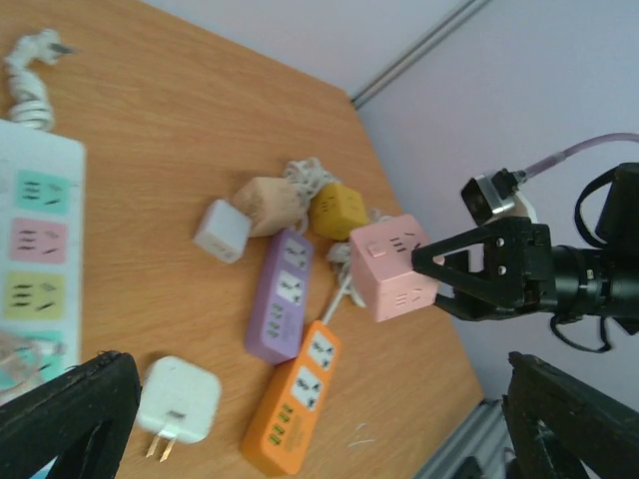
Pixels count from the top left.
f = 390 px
**Question:** If the camera panned left, would the white cube adapter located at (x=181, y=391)'s distance from the centre of the view grow?
**Answer:** no

**Question:** If the picture were gradually cropped from its right side, which of the white cube socket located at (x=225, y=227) or the white power strip would survive longer?
**Answer:** the white power strip

**Question:** To get rid of the white cube adapter with a single half-width crop, which side should I cut away, left or right?
**Answer:** left

**Question:** Relative to the gripper, which way, right or left in the camera view, is the white cube socket's sideways misalignment?
**Answer:** left

**Question:** If the robot grabbed the white power strip when it meant to grab the metal prong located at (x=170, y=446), did it err to the right or left?
**Answer:** left

**Question:** After rotating the image 180 degrees, would the white power strip be shown lower than the white cube adapter?
**Answer:** yes

